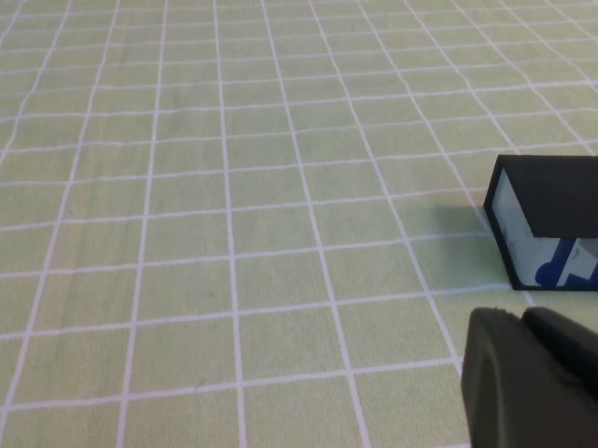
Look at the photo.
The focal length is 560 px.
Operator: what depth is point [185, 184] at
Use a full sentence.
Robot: The distance from the camera to point [185, 184] comes out to 13.4 in.
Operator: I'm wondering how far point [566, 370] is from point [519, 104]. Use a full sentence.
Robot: The actual distance between point [519, 104] and point [566, 370] is close to 14.3 in.
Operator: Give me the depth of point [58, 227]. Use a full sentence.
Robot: In this image, the depth of point [58, 227] is roughly 12.4 in.
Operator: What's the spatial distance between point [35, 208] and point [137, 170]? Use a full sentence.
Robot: The distance of point [35, 208] from point [137, 170] is about 2.4 in.
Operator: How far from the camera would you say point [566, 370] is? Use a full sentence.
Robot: In camera coordinates, point [566, 370] has a depth of 3.4 in.
